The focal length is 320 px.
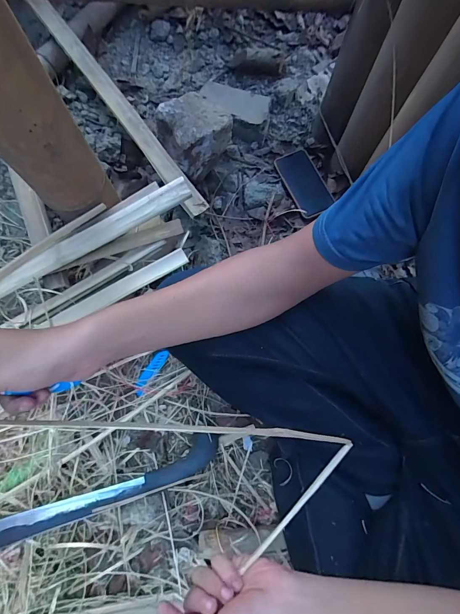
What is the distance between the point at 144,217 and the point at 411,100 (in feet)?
1.344

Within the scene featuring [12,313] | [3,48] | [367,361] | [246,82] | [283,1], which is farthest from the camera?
[246,82]

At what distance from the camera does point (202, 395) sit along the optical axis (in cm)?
57.5

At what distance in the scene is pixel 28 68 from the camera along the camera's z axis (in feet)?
1.032

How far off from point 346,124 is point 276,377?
537 millimetres

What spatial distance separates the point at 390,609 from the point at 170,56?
1020 mm

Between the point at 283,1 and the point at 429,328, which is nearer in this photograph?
the point at 429,328

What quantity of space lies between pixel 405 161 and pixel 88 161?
1.275 feet

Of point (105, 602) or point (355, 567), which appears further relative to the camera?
point (105, 602)

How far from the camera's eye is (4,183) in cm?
64.7

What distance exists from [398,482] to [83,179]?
61.8cm

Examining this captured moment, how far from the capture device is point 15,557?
50.2cm

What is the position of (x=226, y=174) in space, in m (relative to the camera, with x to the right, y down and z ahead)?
(-0.008, -0.283, 0.689)

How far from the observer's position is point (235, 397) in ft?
1.519

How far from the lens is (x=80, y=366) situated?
0.948 ft

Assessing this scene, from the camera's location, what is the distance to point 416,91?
0.436 meters

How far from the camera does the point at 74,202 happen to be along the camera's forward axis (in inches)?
18.34

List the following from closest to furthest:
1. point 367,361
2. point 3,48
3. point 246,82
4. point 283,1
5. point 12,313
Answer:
1. point 3,48
2. point 367,361
3. point 283,1
4. point 12,313
5. point 246,82

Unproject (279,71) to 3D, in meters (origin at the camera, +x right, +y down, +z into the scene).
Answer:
(0.113, -0.540, 0.742)

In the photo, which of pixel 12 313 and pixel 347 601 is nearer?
pixel 347 601

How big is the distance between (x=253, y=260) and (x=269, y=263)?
0.061ft

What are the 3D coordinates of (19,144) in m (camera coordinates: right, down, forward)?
(-0.234, -0.180, 0.359)

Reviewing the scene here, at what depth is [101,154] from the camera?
0.660m
